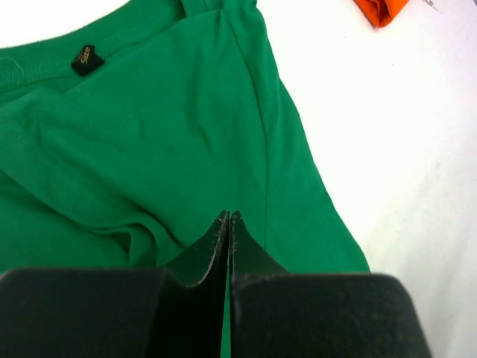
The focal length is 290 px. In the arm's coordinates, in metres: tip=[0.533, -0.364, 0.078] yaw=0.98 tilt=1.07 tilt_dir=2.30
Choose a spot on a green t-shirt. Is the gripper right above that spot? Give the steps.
Green t-shirt: pixel (124, 156)
Going straight down, the gripper lands at: (197, 230)
Gap right in the picture ~ -0.049 m
Gap up in the picture ~ 0.044 m
Picture right, in the arm's axes = (cos(yaw), sin(yaw)) = (cos(0.98), sin(0.98)) = (0.557, 0.830)
Picture up, in the arm's axes = (-sin(yaw), cos(yaw)) = (-0.830, 0.557)
Move = gap right * picture right + gap up * picture up = -0.049 * (0.557, 0.830) + 0.044 * (-0.830, 0.557) = (-0.064, -0.016) m
Goal = tip + move = (0.533, -0.364) + (-0.064, -0.016) = (0.469, -0.380) m
Distance to move = sqrt((-0.064)**2 + (-0.016)**2) = 0.066 m
Lined up (within 0.02 m)? 0.066 >= 0.02, so no
